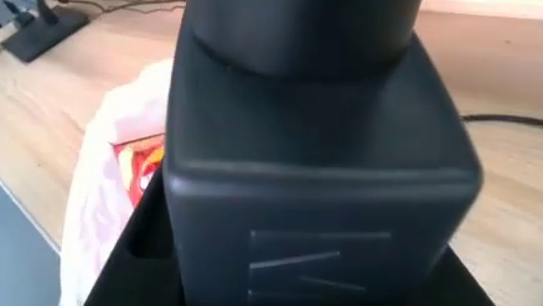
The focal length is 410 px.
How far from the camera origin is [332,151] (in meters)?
0.05

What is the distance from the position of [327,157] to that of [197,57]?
0.087ft

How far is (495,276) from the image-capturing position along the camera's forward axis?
10.85 inches

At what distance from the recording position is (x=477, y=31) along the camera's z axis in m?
0.48

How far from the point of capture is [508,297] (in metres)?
0.26

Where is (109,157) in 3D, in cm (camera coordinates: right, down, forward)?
(-13.8, 0.4, 33.4)

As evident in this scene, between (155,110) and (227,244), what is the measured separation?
12.42 inches

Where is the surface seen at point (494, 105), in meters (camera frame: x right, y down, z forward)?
(0.206, -0.044, 0.392)

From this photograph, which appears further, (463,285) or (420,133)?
(463,285)

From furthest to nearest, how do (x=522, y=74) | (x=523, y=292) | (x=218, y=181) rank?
1. (x=522, y=74)
2. (x=523, y=292)
3. (x=218, y=181)

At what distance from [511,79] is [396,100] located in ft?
1.37

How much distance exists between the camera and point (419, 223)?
2.17 inches

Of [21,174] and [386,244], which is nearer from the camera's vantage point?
[386,244]

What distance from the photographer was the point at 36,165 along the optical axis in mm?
492

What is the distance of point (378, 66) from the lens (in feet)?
0.20

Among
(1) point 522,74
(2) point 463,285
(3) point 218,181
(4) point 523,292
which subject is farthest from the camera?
(1) point 522,74

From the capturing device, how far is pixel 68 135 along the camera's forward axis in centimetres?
52.3

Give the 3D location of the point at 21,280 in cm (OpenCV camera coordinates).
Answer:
(-97.2, 49.8, 149.0)

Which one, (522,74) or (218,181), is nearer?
(218,181)

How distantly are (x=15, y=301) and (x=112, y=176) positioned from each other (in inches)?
57.79

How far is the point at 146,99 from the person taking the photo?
0.34 metres

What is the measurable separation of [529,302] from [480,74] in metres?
0.25
